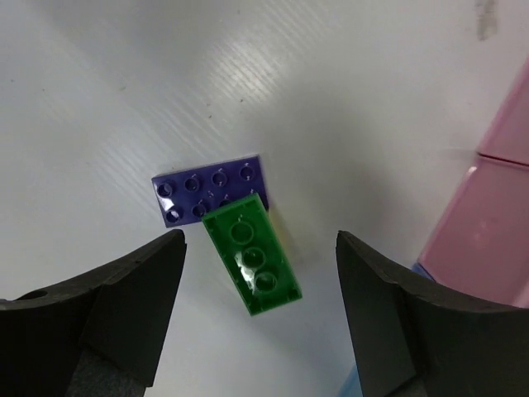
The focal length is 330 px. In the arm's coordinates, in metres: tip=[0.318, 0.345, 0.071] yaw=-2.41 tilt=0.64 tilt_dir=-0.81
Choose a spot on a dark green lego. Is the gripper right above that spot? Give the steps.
Dark green lego: pixel (252, 257)
Going straight down, the gripper lands at: (262, 221)
Error right in the image: about -0.005 m
Error up in the image: about -0.021 m
Image right, in the arm's axes = (cos(yaw), sin(yaw)) = (cos(-2.41), sin(-2.41)) = (-0.744, -0.668)
Image up, in the arm's axes = (-sin(yaw), cos(yaw)) = (0.668, -0.744)
Move = error right * image right + error up * image up = -0.005 * (-0.744, -0.668) + (-0.021) * (0.668, -0.744) = (-0.010, 0.019) m
New position = tip + move = (0.318, 0.345) + (-0.010, 0.019) = (0.308, 0.364) m
Distance to move = sqrt((-0.010)^2 + 0.019^2) = 0.021 m
Lined up (within 0.02 m)? 0.021 >= 0.02, so no
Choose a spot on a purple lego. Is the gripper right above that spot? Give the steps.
Purple lego: pixel (211, 194)
Going straight down, the gripper lands at: (262, 221)
Error right in the image: about -0.030 m
Error up in the image: about 0.011 m
Image right, in the arm's axes = (cos(yaw), sin(yaw)) = (cos(-2.41), sin(-2.41)) = (-0.744, -0.668)
Image up, in the arm's axes = (-sin(yaw), cos(yaw)) = (0.668, -0.744)
Move = error right * image right + error up * image up = -0.030 * (-0.744, -0.668) + 0.011 * (0.668, -0.744) = (0.030, 0.012) m
New position = tip + move = (0.318, 0.345) + (0.030, 0.012) = (0.348, 0.357) m
Distance to move = sqrt(0.030^2 + 0.012^2) = 0.032 m
Lined up (within 0.02 m)? 0.032 >= 0.02, so no
